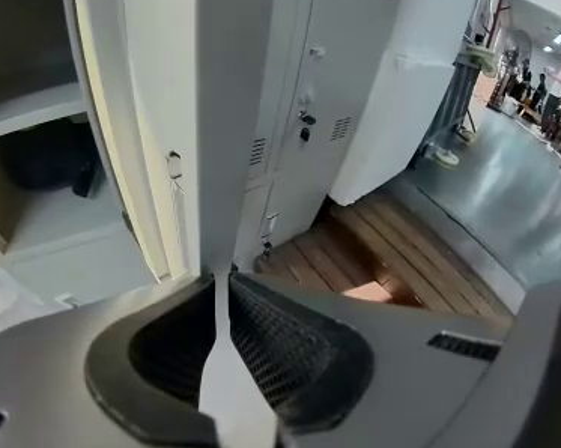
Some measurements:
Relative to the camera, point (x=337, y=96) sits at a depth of 46.6 centimeters.
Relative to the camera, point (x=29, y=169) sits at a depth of 25.2 centimeters.
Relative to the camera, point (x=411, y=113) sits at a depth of 65.6 centimeters.
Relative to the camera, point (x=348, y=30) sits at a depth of 34.3 centimeters.
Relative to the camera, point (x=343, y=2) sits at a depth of 28.8 centimeters.
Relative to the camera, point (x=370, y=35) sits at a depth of 38.9 centimeters.
